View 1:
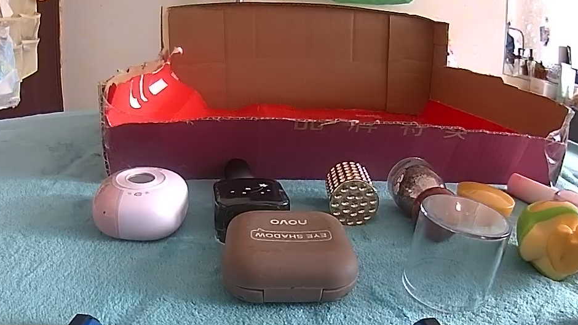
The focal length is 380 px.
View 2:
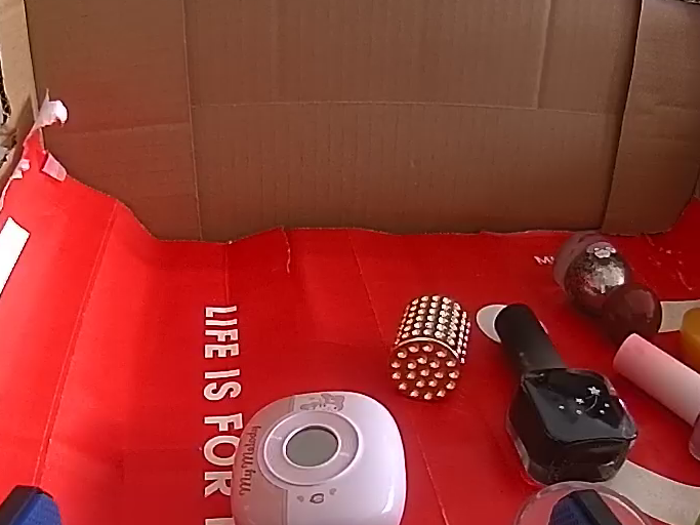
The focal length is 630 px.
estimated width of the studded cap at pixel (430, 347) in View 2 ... 1 in.
